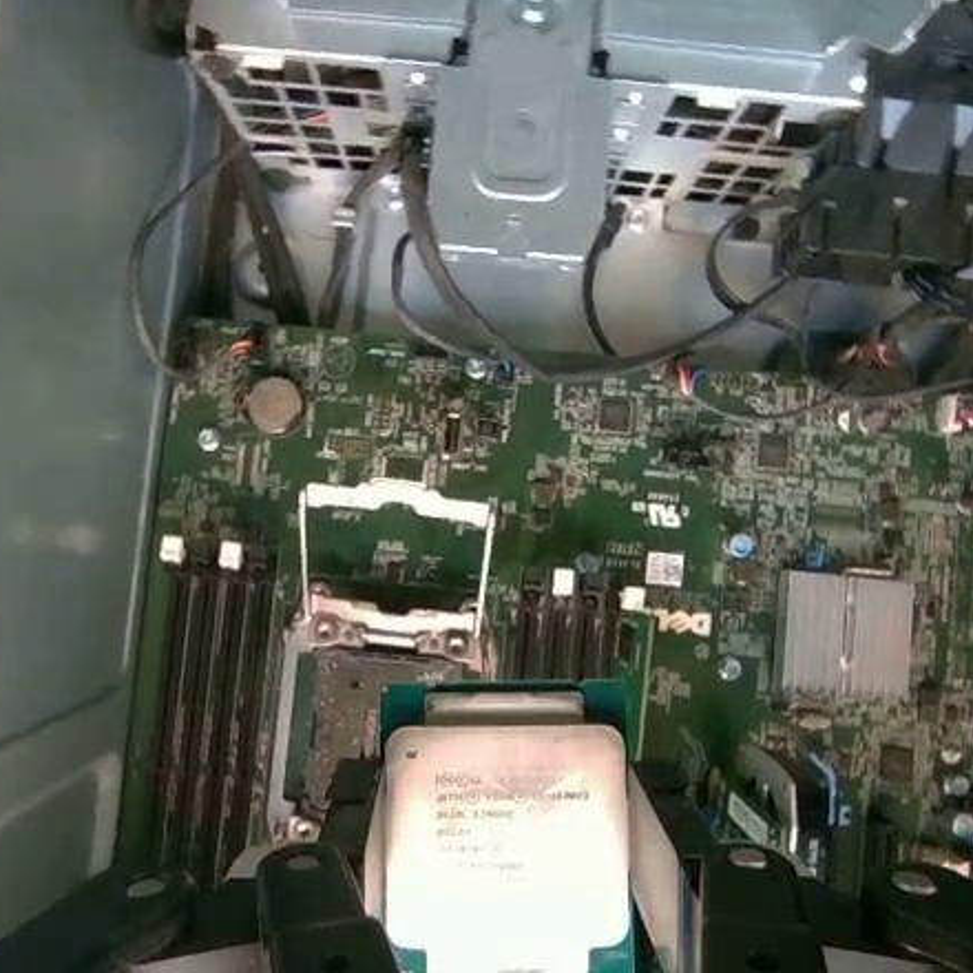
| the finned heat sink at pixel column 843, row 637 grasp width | 47 millimeters |
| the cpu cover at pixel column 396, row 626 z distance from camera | 305 millimeters |
